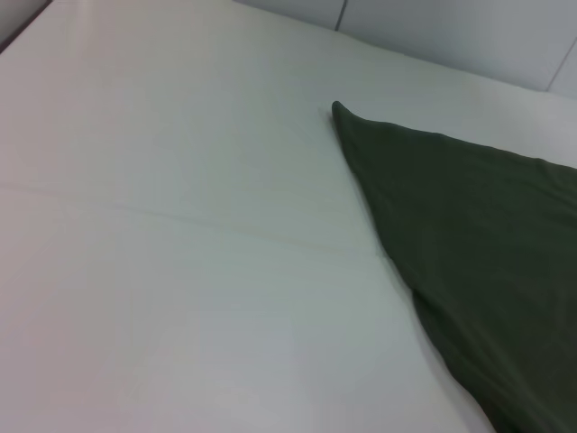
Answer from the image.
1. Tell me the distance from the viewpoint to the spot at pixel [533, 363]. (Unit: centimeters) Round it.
Maybe 35 centimeters.
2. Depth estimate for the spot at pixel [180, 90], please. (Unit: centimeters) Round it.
Looks like 53 centimeters.
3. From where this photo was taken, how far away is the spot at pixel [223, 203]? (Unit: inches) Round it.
Approximately 16 inches.
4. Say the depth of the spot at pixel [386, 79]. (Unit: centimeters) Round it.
Somewhere near 75 centimeters.
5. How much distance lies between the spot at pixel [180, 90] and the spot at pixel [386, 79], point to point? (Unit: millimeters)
I get 335 millimeters.
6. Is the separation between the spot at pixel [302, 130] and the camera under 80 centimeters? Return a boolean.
true
